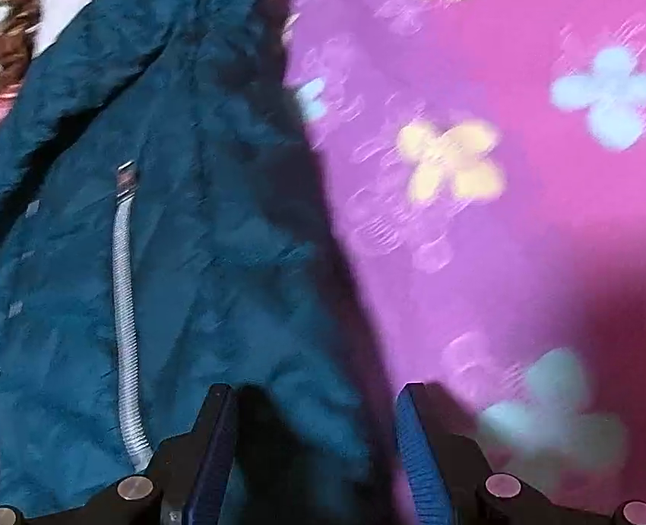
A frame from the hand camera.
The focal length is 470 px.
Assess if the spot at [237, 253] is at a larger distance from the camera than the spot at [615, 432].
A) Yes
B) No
A) Yes
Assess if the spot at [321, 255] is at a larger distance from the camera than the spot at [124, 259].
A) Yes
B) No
B) No
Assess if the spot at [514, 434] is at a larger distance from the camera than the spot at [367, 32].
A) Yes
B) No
B) No
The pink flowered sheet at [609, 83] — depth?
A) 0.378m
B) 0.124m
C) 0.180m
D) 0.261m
B) 0.124m
